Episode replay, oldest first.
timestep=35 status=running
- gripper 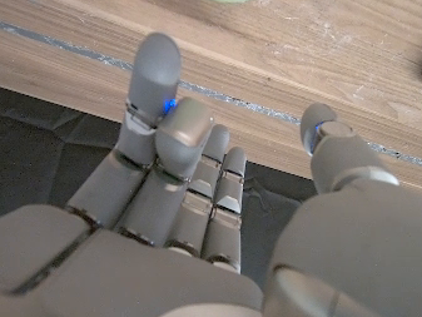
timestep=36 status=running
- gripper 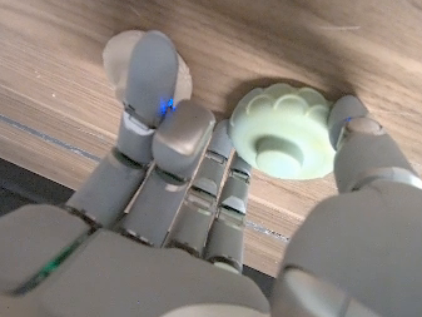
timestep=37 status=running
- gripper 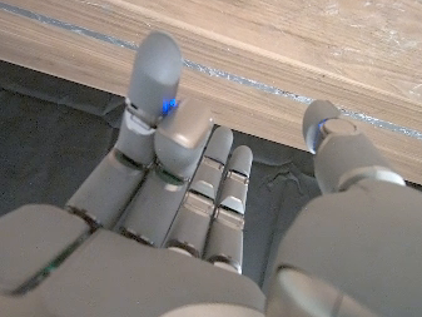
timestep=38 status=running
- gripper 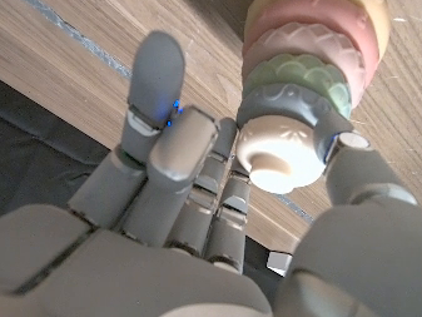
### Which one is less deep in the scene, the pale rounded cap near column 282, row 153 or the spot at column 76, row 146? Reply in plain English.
The pale rounded cap near column 282, row 153 is nearer.

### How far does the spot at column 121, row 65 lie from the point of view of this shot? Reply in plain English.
It's roughly 31.0cm from the lens.

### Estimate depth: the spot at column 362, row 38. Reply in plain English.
It's 15.2cm away.

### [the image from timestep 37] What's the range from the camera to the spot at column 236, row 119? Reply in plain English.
Roughly 53.1cm.

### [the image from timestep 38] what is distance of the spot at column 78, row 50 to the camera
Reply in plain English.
That's 31.4cm.

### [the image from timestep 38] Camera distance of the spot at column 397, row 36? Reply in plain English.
Estimated at 18.5cm.

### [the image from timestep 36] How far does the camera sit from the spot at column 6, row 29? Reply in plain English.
Looks like 18.7cm.

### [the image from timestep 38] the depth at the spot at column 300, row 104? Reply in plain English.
Depth: 13.2cm.

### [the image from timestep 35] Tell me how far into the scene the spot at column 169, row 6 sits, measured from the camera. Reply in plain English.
Roughly 22.3cm from the viewpoint.

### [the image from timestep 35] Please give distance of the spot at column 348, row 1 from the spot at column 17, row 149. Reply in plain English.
They're about 55.4cm apart.

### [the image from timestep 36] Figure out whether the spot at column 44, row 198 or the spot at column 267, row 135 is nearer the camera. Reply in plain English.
Pretty sure it's the spot at column 267, row 135.

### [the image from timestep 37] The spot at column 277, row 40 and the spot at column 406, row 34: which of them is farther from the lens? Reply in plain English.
The spot at column 277, row 40 lies farther out.

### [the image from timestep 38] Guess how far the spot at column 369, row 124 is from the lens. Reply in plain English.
25.3cm or so.

